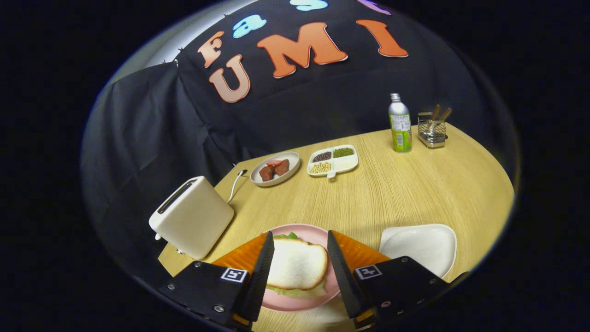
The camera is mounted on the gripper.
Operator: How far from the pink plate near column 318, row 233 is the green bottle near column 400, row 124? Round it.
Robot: 14 inches
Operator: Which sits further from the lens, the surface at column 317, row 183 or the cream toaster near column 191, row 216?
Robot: The surface at column 317, row 183
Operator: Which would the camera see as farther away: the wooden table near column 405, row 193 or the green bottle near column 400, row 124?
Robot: The green bottle
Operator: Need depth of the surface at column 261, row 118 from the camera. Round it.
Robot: 31 inches
